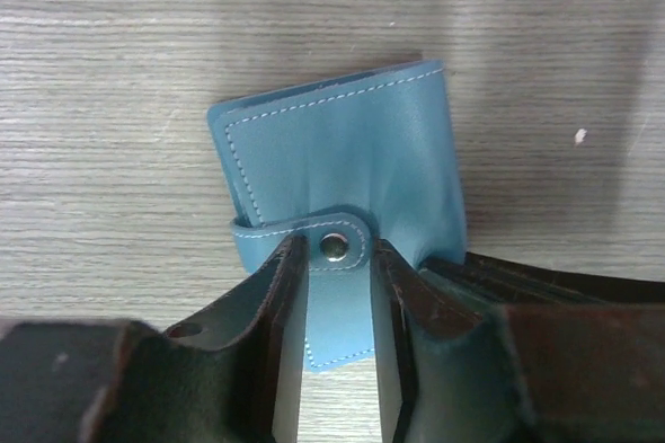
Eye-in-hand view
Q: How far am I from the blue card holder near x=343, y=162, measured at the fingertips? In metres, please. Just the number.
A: 0.031
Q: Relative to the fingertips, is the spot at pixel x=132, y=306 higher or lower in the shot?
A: lower
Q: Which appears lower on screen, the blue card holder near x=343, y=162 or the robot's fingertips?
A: the robot's fingertips
